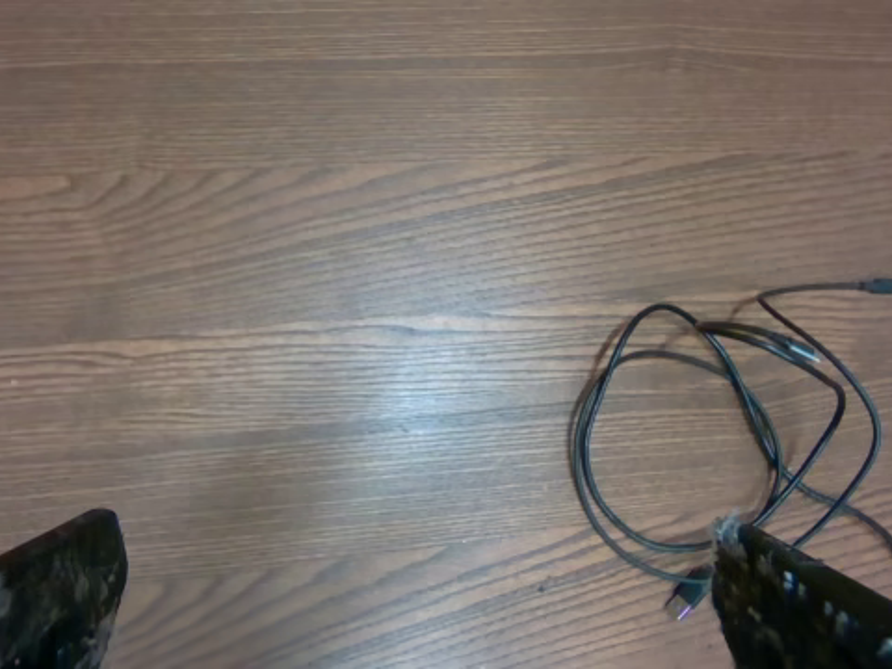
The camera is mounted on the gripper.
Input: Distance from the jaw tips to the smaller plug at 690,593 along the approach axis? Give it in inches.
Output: 9
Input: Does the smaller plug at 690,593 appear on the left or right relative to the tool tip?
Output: right
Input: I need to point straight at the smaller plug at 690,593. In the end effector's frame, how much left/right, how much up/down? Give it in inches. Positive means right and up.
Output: [7, -11]
